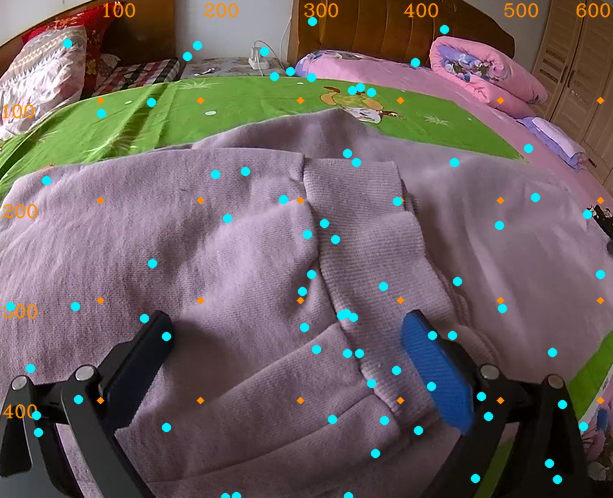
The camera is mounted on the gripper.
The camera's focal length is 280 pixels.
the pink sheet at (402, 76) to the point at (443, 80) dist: 35.2 centimeters
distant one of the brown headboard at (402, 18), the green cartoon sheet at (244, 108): the brown headboard
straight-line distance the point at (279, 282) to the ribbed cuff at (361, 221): 5.1 centimeters
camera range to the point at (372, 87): 44.8 centimeters
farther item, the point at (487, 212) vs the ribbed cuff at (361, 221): the point at (487, 212)
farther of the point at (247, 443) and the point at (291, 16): the point at (291, 16)
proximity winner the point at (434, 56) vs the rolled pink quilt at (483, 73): the rolled pink quilt at (483, 73)
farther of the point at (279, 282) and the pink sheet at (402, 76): the pink sheet at (402, 76)
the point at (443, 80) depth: 108.4 centimeters
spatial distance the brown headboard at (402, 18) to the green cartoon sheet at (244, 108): 146.8 centimeters
